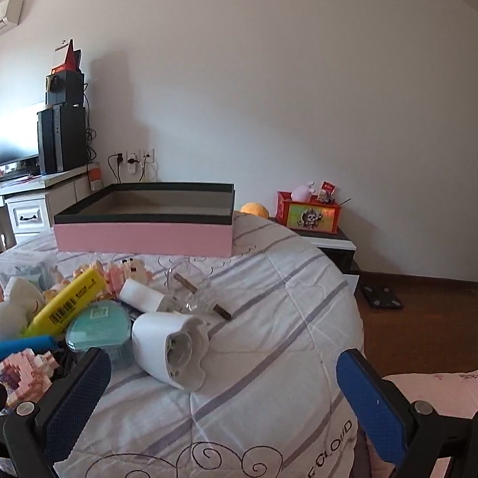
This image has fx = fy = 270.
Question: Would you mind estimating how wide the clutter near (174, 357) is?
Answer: Approx. 5.5 centimeters

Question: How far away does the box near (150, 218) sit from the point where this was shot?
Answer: Approx. 35.3 centimeters

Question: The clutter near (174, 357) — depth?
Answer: Approx. 19.2 centimeters

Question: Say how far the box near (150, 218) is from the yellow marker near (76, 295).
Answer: Approx. 17.4 centimeters

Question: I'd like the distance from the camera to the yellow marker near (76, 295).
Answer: Approx. 20.9 centimeters

